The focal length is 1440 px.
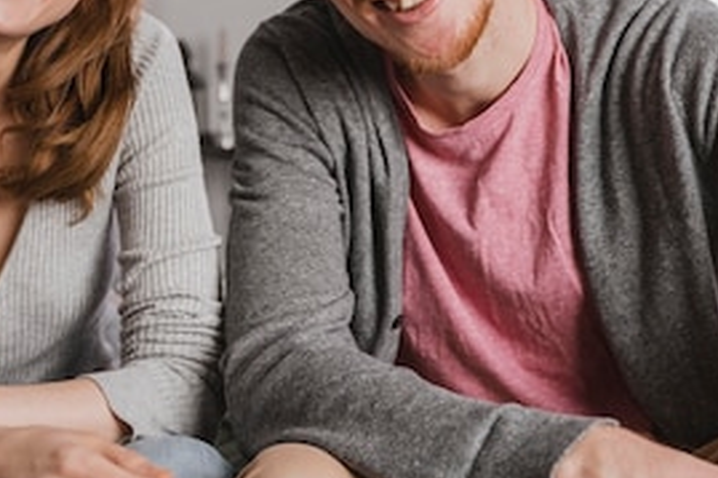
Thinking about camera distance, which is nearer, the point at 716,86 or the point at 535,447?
the point at 535,447

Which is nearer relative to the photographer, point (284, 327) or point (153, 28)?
point (284, 327)

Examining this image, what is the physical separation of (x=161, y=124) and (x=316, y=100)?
16 centimetres

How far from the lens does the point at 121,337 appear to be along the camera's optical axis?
4.60 feet

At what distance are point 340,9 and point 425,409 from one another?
43 centimetres

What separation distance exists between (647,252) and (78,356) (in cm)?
57

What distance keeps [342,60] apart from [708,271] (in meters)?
0.40

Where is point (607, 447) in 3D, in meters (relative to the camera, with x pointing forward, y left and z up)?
(1.03, -0.17, -0.14)

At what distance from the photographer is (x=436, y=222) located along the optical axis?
1.39 metres

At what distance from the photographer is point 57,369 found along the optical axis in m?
1.42

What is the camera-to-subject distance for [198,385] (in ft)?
4.42

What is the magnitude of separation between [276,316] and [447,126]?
275 mm

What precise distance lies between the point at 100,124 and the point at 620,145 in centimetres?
49

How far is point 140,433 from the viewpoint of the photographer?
128cm

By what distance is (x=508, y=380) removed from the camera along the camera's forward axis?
1370 mm

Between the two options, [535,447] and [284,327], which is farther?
[284,327]

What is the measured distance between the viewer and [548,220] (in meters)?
1.35

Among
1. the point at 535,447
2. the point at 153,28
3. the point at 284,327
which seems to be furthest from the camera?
the point at 153,28

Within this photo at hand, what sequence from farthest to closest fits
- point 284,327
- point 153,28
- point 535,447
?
1. point 153,28
2. point 284,327
3. point 535,447

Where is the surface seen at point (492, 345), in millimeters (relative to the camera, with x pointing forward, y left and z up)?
(1382, -124, -101)

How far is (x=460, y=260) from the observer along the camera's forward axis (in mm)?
1388

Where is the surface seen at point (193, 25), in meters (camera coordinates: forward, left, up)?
(4.14, 0.48, 0.62)

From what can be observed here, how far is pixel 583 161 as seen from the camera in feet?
4.36
